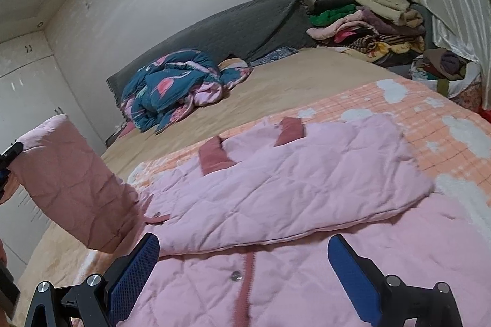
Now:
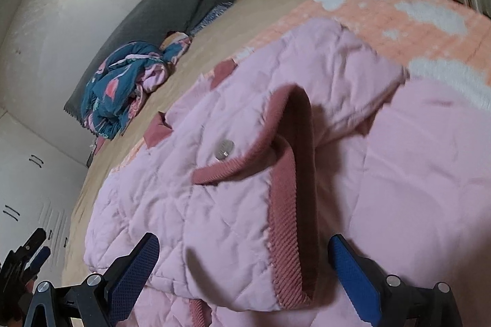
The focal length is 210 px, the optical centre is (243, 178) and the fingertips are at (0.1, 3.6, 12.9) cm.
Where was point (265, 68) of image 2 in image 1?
[338, 148]
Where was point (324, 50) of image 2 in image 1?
[385, 153]
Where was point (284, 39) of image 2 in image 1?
[355, 126]
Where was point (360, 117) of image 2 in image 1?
[395, 212]
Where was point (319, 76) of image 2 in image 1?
[378, 174]
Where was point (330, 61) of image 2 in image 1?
[387, 164]
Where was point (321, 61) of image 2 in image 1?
[381, 162]
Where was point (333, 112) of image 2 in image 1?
[380, 204]
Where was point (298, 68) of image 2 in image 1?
[365, 162]
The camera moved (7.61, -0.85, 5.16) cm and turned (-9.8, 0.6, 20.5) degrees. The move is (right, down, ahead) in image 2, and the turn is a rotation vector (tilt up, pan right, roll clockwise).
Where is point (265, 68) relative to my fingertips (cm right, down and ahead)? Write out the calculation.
Match in image 1: (338, 148)
Lens distortion: too large to triangulate
Depth ~ 21.6 cm
Right of the camera ~ 2.5 cm
Down from the camera ~ -12.6 cm
From the fingertips = (right, down, depth) - fingertips = (2.5, -12.6, 21.6) - (0.1, 3.6, 12.9) = (2.4, -16.2, 8.7) cm
Between the fingers? no
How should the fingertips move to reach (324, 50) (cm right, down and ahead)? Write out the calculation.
Match in image 1: (385, 153)
Lens distortion: too large to triangulate
Depth ~ 16.8 cm
Right of the camera ~ 8.0 cm
Down from the camera ~ -12.7 cm
From the fingertips = (right, down, depth) - fingertips = (8.0, -12.7, 16.8) - (0.1, 3.6, 12.9) = (7.9, -16.3, 3.9) cm
Between the fingers? no
